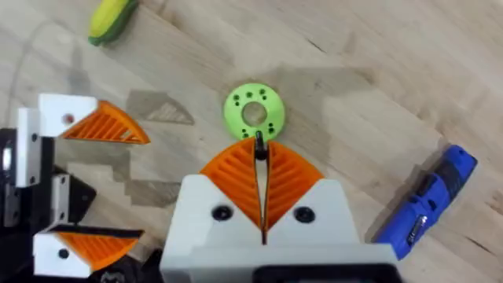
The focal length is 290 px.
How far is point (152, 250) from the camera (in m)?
0.481
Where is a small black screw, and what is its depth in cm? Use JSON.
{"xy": [64, 254], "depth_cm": 27.7}
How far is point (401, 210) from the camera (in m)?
0.431
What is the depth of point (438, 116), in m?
0.425
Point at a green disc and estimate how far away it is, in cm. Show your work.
Position in the image: (252, 94)
Endpoints: (224, 112), (284, 112)
Size in pixels = 284 - 224 = 60 px
Physical size ≈ 8.6 cm
Distance = focal length × physical size / size in pixels = 290 × 8.6 / 60 = 41.6 cm
